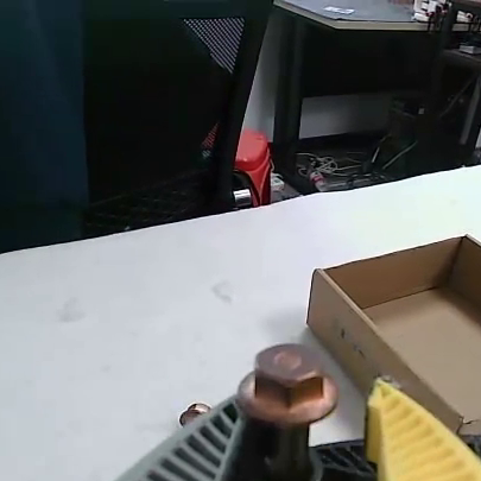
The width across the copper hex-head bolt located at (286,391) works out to 2.0 cm.
